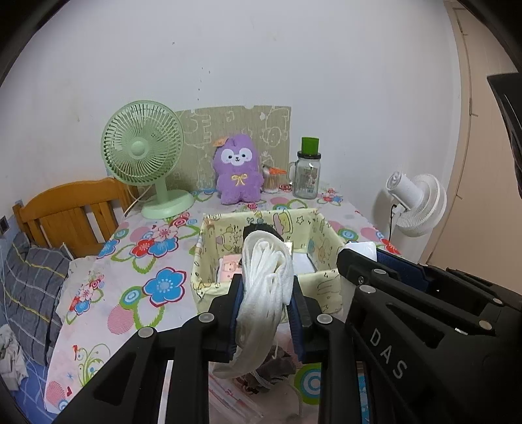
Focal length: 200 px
Would the claim 'the green desk fan near (142,139) sits to the left of the purple plush toy near (236,161) from the camera's view' be a mistake?
=> no
From this camera angle, which side of the green lid near (309,143) should you search to find the green desk fan near (142,139): right or left?
=> left
